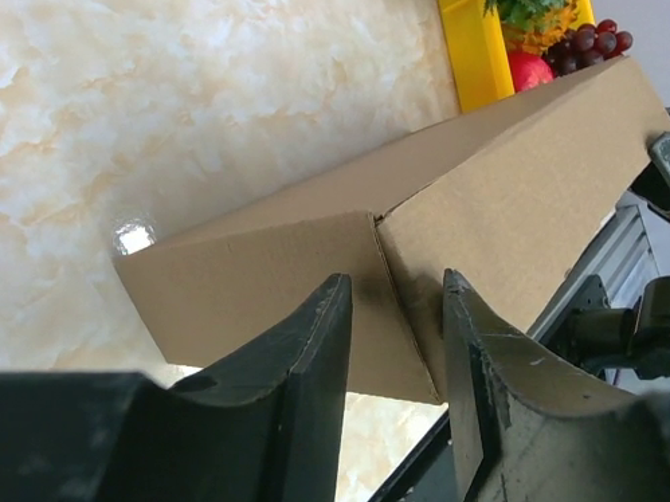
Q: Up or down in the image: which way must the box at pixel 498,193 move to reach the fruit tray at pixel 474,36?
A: up
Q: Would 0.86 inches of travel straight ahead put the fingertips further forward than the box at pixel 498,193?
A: nope
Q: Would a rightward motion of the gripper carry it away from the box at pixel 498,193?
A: nope
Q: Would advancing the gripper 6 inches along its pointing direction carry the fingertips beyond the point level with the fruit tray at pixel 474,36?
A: nope
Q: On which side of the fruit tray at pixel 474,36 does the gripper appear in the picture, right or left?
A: left
